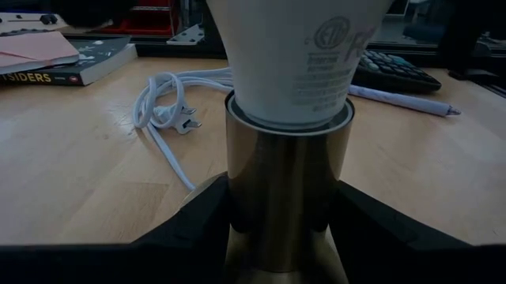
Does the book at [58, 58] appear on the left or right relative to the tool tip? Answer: To bring the tool in line with the book at [58, 58], nudge it left.
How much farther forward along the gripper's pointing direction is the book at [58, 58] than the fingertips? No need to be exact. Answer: The along-axis distance from the fingertips to the book at [58, 58] works out to 22 centimeters.
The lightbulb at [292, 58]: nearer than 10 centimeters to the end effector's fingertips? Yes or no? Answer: yes
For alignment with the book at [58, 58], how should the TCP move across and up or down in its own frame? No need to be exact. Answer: To line the gripper up with the book at [58, 58] in its own frame, it should move 24 centimeters to the left and 5 centimeters up.
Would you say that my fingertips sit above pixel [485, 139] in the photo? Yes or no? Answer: No.
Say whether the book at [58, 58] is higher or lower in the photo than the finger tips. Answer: In the photo, the book at [58, 58] appears higher than the finger tips.
